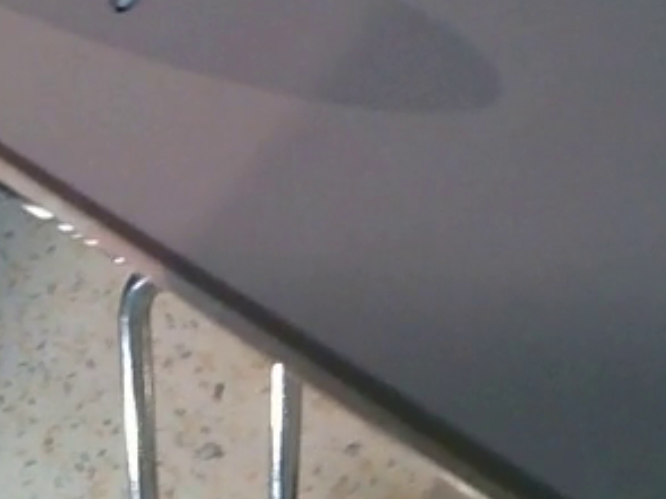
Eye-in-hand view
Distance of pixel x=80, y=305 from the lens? The camera is 20.4 cm from pixel x=80, y=305.
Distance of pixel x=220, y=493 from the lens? The camera is 17.3 cm from pixel x=220, y=493.
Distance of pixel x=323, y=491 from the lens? The camera is 15.9 cm from pixel x=323, y=491.
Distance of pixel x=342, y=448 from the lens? The camera is 15.8 cm from pixel x=342, y=448.
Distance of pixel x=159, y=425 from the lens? The camera is 18.5 cm from pixel x=159, y=425.
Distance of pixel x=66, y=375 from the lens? The camera is 20.4 cm from pixel x=66, y=375.
